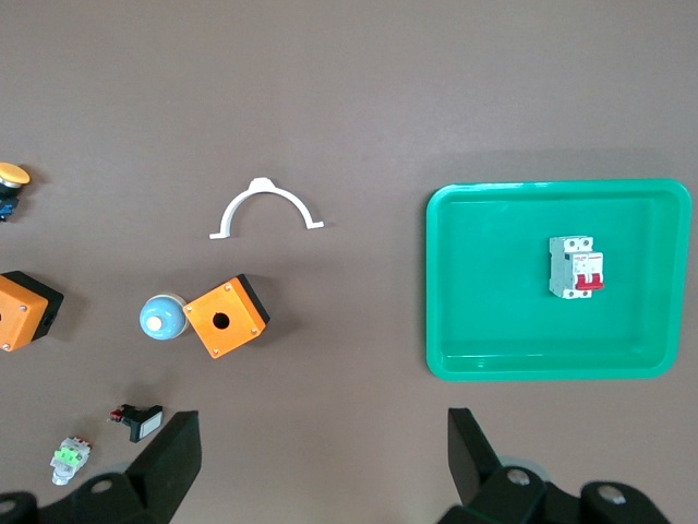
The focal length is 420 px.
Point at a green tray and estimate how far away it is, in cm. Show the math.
Pixel: (491, 318)
Opposite edges: (558, 181), (558, 379)
Size in pixels = 379 - 181 = 198 px
True size ≈ 26.4 cm
Distance = focal length * true size / size in pixels = 420 * 26.4 / 198 = 56.0 cm
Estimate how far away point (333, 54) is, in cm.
53.4
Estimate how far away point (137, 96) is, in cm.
55.0
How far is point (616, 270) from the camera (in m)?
0.569
